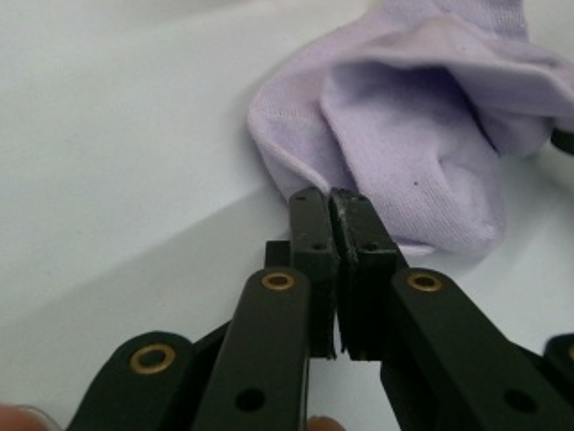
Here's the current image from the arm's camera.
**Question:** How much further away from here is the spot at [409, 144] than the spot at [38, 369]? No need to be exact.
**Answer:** 42mm

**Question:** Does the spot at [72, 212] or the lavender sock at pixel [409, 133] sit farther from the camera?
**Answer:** The lavender sock at pixel [409, 133]

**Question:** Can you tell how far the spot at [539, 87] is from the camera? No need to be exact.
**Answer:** 119mm

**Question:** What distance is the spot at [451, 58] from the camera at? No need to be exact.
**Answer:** 123mm

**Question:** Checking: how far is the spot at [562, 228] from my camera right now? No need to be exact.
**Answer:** 165mm

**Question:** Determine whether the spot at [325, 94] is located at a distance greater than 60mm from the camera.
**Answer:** Yep

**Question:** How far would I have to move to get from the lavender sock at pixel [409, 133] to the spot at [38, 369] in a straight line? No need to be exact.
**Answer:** 118mm

